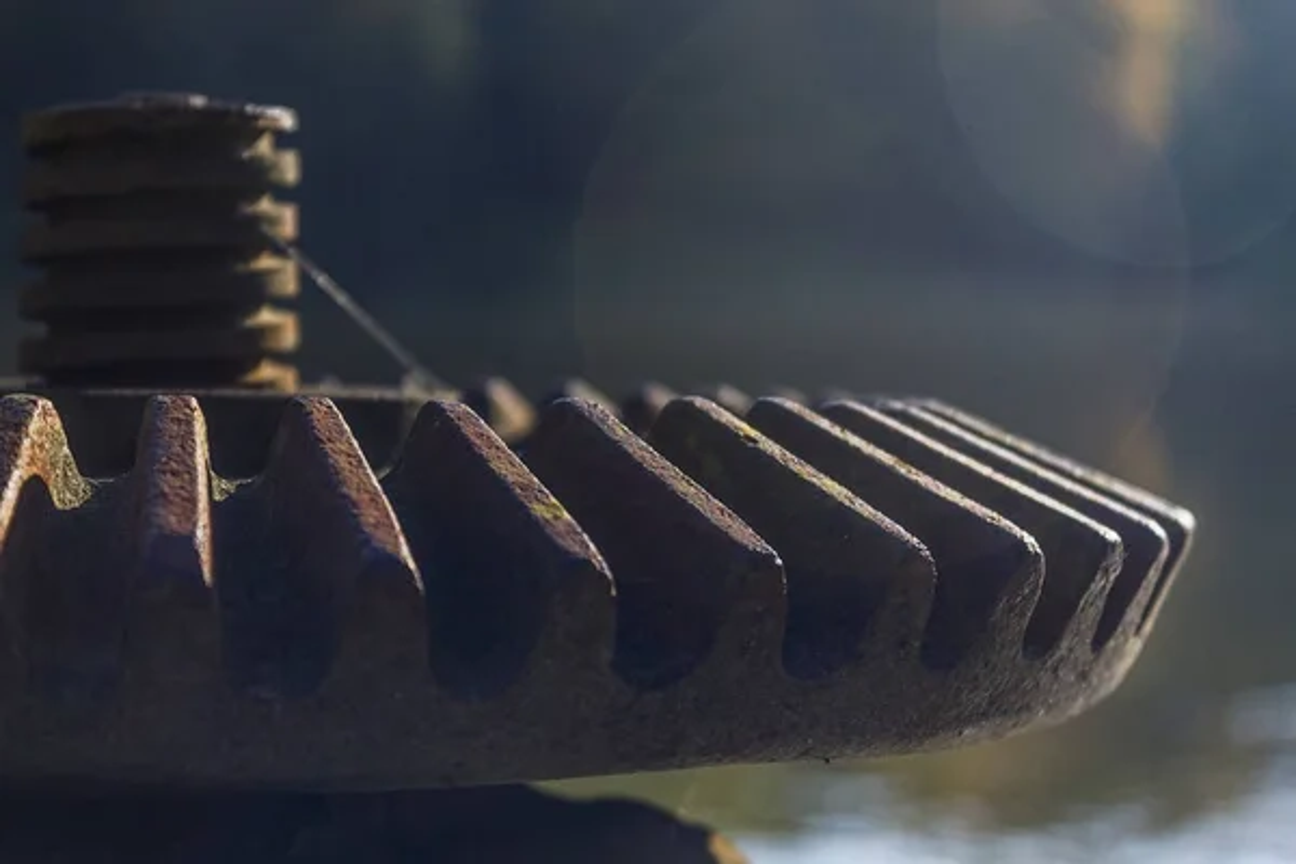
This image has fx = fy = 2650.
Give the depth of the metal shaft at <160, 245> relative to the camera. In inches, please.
Approx. 21.0 inches

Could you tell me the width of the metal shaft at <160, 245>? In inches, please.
Approx. 2.2 inches

